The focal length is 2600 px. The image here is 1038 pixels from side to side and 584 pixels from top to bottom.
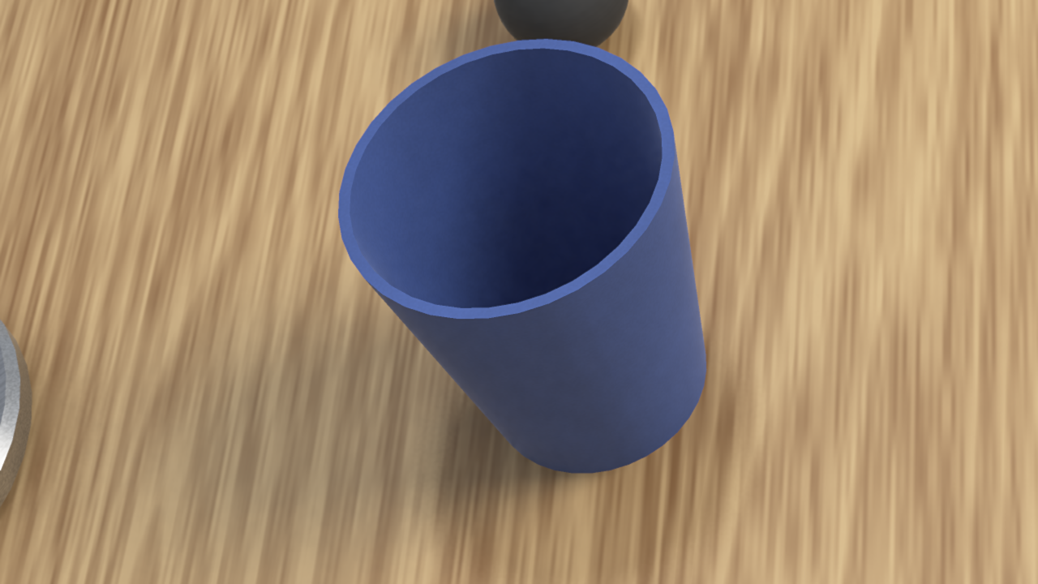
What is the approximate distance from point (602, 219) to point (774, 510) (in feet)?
0.30

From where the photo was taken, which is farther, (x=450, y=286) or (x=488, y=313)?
(x=450, y=286)

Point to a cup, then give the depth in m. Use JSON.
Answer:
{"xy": [523, 221], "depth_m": 0.688}

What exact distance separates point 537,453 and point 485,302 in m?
0.04

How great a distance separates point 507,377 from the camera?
63.0 cm

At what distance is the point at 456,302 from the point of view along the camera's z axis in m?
0.68

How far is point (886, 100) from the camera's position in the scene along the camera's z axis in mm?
723

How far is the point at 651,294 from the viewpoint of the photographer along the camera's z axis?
62.3cm

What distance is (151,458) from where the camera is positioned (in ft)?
2.37

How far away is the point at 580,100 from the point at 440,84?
0.116 feet

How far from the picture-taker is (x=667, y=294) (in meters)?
0.63

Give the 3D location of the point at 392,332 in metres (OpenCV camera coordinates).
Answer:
(-0.035, 0.011, 0.724)

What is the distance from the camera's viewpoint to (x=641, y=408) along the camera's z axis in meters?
0.66

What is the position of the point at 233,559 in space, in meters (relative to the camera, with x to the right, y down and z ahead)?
(-0.076, 0.071, 0.695)

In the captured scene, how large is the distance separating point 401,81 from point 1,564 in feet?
0.61

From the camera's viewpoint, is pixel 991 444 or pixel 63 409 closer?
pixel 991 444

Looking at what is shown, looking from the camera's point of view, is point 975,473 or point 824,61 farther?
point 824,61

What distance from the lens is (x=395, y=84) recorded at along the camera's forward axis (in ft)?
2.56
